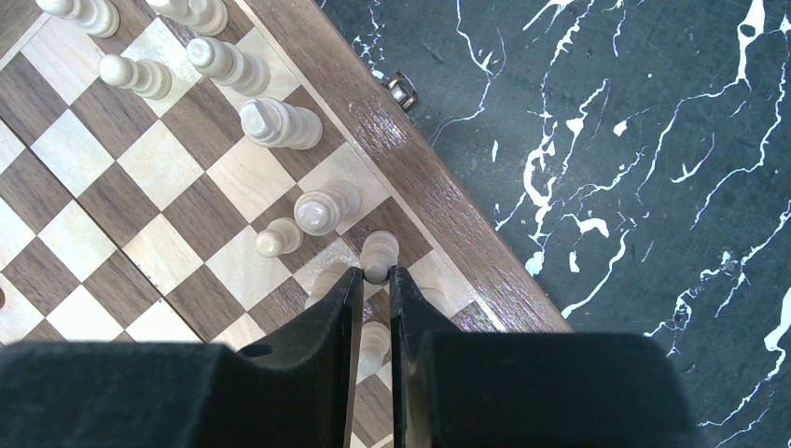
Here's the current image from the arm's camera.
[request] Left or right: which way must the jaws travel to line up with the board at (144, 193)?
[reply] Left.
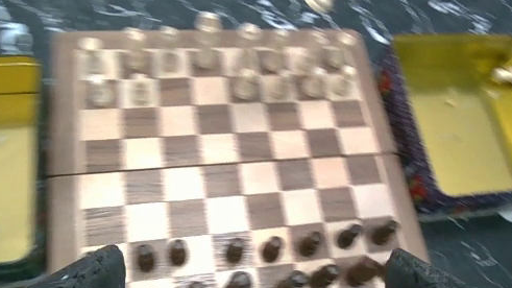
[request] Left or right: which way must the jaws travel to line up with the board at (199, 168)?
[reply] Left.
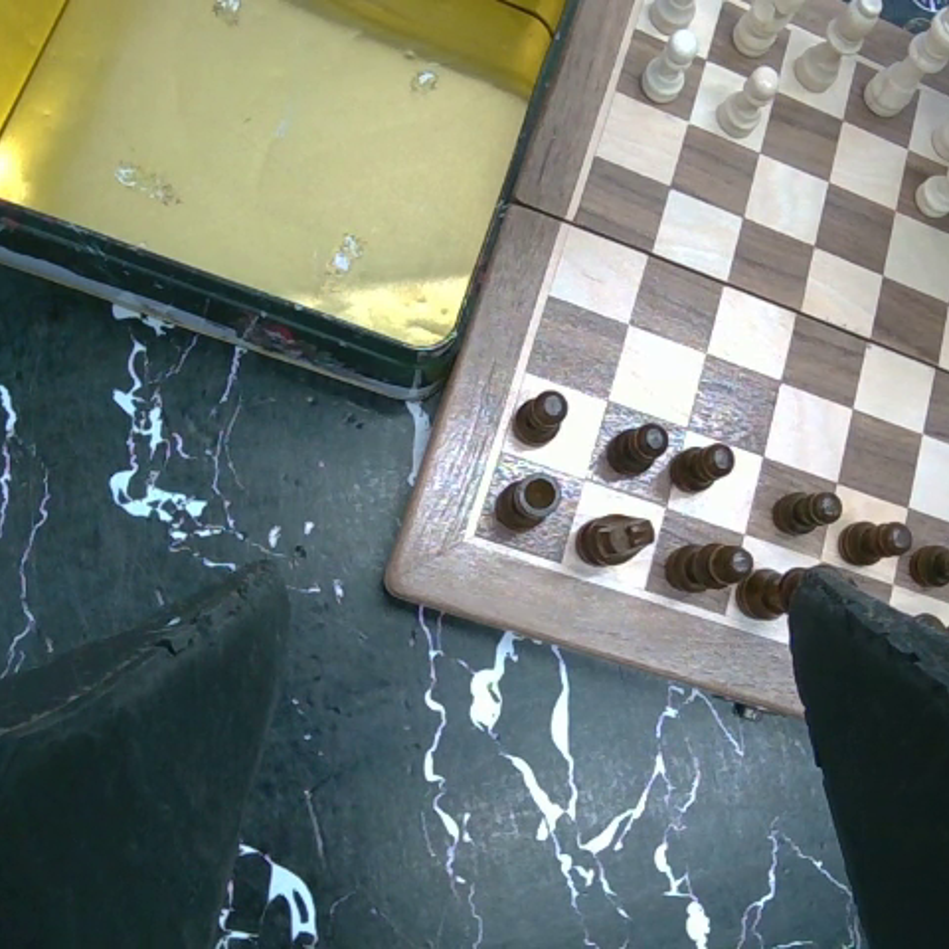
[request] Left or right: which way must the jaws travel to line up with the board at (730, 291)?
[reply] Right.
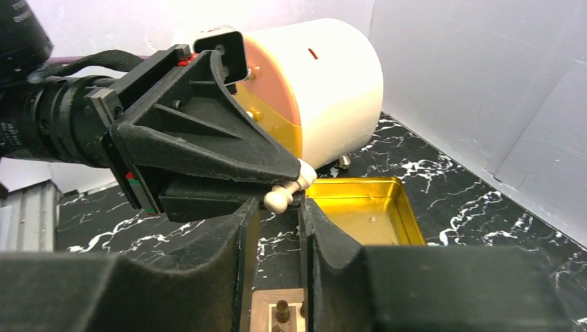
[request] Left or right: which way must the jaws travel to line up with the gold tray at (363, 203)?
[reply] Right.
